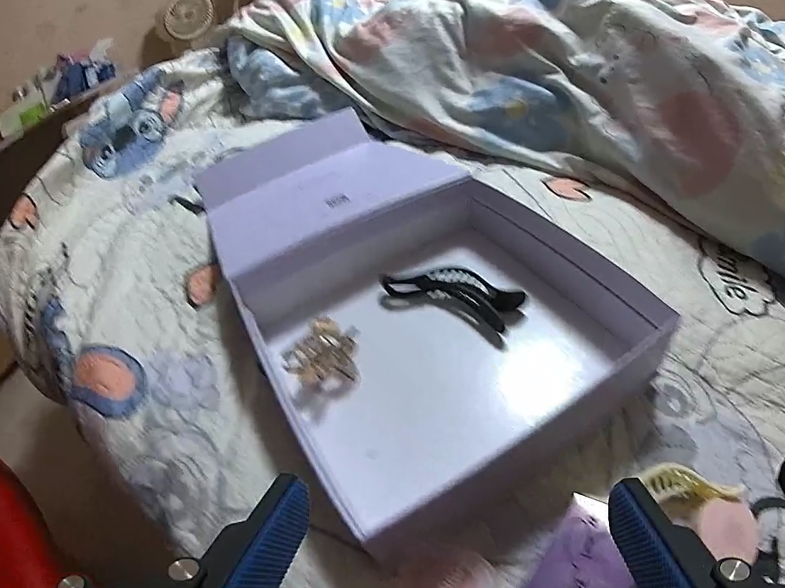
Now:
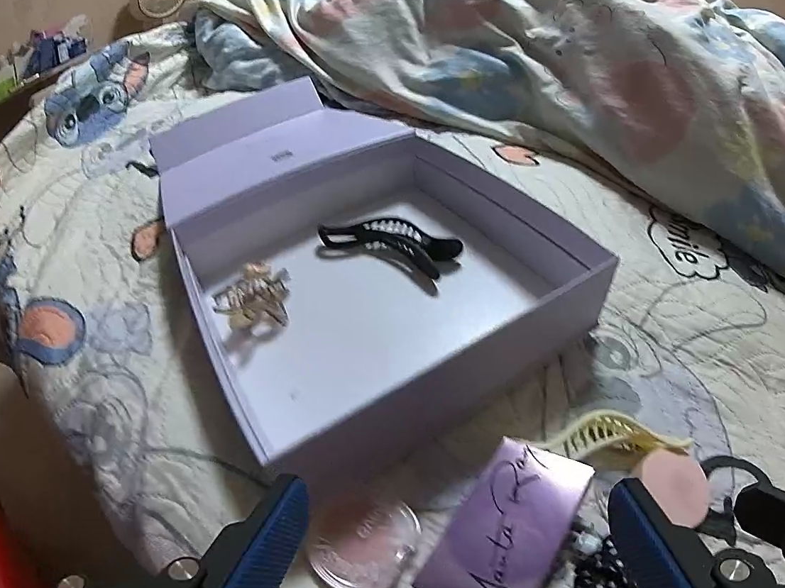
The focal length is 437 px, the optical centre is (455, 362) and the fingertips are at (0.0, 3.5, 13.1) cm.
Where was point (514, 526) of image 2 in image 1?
[588, 580]
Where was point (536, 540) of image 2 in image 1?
out of view
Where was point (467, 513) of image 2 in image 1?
[544, 568]
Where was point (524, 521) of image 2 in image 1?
[597, 575]
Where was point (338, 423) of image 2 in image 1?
[431, 500]
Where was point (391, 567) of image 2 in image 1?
out of view
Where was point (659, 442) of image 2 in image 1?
[715, 492]
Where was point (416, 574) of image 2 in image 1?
out of view
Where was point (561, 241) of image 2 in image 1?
[624, 295]
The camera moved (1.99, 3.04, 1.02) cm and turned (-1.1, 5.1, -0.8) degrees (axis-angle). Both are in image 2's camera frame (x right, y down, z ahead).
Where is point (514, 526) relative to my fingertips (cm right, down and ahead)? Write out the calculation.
Match in image 1: (588, 580)
Lens distortion: too large to triangulate
Depth ≈ 18.6 cm
Right of the camera ≈ 2.6 cm
Down from the camera ≈ 7.4 cm
Offset = (right, down, depth) − fingertips = (2.6, 7.4, 18.6) − (0.0, 3.5, 13.1) = (2.6, 3.9, 5.5) cm
Is that point where the fingertips would close? no
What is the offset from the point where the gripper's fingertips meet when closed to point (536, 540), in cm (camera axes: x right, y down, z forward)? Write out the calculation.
Match in image 1: out of view, so can't triangulate
Depth ≈ 18.0 cm
Right of the camera ≈ 3.6 cm
Down from the camera ≈ 7.9 cm
Offset = (right, down, depth) − fingertips = (3.6, 7.9, 18.0) − (0.0, 3.5, 13.1) = (3.6, 4.4, 4.9) cm
Is that point where the fingertips would close? no
